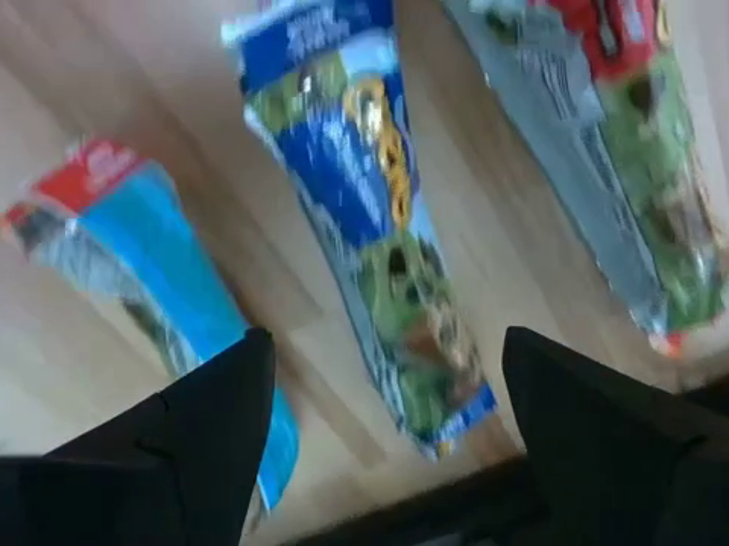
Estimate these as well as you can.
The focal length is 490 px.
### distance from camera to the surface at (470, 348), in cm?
13.6 cm

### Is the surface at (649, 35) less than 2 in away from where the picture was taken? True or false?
False

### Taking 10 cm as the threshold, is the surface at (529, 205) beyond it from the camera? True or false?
True

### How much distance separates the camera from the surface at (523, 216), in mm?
137 mm

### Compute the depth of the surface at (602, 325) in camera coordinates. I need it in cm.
15.9 cm

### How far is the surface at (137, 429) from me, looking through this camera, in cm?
6.3 cm

